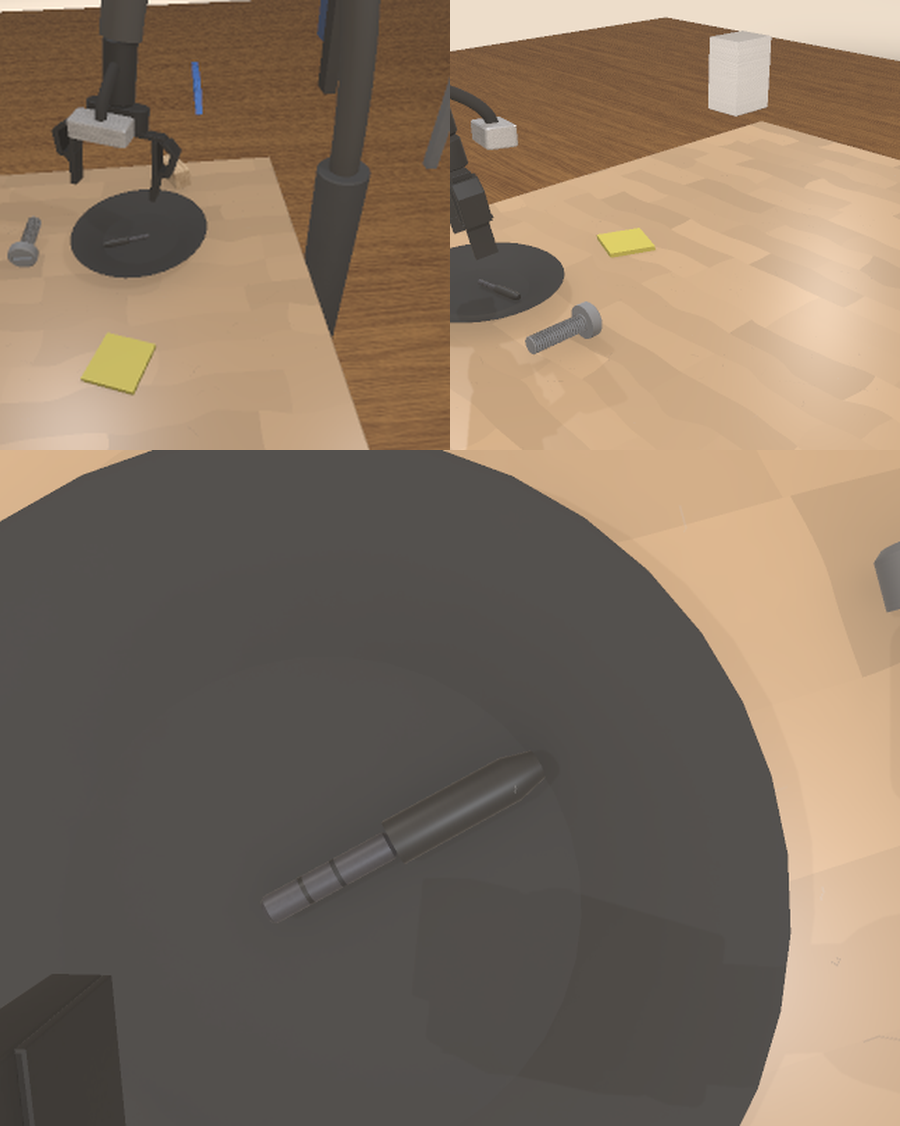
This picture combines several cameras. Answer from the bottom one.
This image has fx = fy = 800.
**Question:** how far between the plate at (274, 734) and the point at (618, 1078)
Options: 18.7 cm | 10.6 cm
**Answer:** 10.6 cm

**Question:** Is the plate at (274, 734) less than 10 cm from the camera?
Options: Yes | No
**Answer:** No

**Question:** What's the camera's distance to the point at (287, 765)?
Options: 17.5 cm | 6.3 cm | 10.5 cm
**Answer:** 17.5 cm

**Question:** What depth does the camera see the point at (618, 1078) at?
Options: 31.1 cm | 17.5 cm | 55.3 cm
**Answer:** 17.5 cm

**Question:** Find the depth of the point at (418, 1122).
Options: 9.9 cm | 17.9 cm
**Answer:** 17.9 cm

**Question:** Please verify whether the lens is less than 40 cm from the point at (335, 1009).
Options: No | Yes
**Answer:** Yes

